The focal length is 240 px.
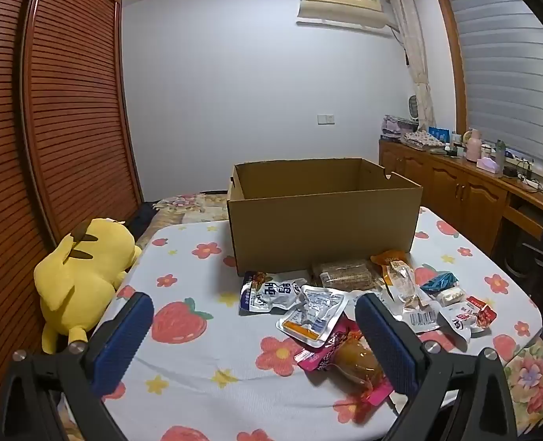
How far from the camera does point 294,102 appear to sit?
6.556 ft

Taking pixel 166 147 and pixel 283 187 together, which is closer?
pixel 283 187

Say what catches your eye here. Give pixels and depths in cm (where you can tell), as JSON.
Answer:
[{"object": "brown bar pack", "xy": [348, 275], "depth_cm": 31.2}, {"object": "silver pouch", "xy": [313, 315], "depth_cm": 25.8}, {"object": "strawberry-print table", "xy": [194, 362], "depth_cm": 21.7}, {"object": "pink-wrapped sausage", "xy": [348, 358], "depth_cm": 18.5}, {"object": "slatted wooden wardrobe", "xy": [41, 141]}, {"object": "open cardboard box", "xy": [321, 224], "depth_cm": 33.0}]

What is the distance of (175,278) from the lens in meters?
0.355

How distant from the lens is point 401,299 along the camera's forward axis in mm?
270

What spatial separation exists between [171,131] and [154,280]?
198.6 cm

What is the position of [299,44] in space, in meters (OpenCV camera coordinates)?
(0.280, -1.590, 1.763)

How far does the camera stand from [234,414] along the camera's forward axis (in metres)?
0.163

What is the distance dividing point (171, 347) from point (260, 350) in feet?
0.337

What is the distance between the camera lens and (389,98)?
80.34 inches

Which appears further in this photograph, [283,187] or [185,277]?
[283,187]

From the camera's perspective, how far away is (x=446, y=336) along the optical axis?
0.211m

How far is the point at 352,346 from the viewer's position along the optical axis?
194mm

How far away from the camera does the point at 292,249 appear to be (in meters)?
0.343

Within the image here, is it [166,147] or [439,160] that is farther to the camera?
[166,147]

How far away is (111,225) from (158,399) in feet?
1.950

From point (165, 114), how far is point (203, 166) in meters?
0.617

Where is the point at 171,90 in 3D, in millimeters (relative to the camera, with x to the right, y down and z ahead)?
(-870, -1172, 1799)
